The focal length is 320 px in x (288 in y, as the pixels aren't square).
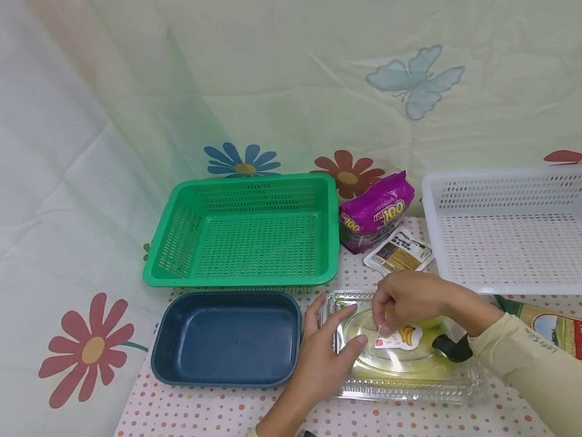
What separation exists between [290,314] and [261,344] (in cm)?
7.6

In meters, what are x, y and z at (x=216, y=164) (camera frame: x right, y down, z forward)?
(-0.152, -0.123, 0.677)

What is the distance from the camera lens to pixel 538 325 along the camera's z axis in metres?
0.49

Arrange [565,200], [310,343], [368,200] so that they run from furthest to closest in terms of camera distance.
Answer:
[565,200] → [368,200] → [310,343]

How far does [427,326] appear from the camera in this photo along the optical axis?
0.52 m

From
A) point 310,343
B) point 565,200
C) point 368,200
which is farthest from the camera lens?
point 565,200

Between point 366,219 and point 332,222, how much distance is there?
0.212ft

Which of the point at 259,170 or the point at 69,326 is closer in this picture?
the point at 69,326

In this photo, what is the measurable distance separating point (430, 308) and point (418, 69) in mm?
335

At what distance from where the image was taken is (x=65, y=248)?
45.0cm

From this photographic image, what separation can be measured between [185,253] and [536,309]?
2.178 feet

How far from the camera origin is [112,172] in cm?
53.5

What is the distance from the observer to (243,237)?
28.82 inches

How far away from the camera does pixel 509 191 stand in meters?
0.62

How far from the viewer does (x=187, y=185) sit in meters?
0.73

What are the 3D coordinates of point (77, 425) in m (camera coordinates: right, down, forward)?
(-0.311, 0.335, 0.476)

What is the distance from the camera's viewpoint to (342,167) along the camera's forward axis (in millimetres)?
630

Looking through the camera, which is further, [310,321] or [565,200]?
[565,200]

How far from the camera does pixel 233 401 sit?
53.1 cm

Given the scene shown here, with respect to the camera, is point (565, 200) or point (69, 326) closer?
point (69, 326)

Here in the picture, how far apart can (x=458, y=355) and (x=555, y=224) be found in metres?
0.41

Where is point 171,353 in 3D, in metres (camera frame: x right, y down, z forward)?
(-0.207, 0.261, 0.565)

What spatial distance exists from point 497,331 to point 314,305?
0.836 feet
